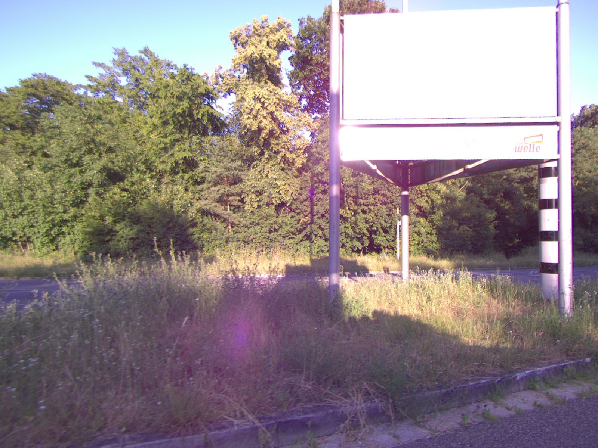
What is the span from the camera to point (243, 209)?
28.7 metres

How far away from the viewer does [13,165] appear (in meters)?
24.4

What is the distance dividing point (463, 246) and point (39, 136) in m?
37.2

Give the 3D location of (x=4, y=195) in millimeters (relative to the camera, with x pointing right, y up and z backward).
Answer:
(-18149, 1672, -22598)

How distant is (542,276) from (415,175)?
3.09 metres

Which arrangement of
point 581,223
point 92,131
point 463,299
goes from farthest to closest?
1. point 581,223
2. point 92,131
3. point 463,299

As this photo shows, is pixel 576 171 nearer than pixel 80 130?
No

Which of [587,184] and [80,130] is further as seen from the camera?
[587,184]

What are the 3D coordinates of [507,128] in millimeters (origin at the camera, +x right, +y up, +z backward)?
(2993, 1313, -5293)

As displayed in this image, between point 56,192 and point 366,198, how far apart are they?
2034 cm

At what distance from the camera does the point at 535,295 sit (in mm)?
7089

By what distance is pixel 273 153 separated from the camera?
28.6m

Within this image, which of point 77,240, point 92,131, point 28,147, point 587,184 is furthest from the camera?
point 587,184

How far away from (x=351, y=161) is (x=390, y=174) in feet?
6.07

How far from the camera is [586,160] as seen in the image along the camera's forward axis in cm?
4207

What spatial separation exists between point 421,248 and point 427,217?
8.89 feet

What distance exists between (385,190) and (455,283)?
70.7ft

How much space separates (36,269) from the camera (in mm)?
17020

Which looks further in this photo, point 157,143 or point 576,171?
point 576,171

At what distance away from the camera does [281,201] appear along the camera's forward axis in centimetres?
3234

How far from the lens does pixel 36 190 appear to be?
22.0 metres

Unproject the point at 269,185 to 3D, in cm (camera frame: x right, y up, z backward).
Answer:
(-217, 277, -2742)

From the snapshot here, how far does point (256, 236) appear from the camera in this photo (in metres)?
26.5
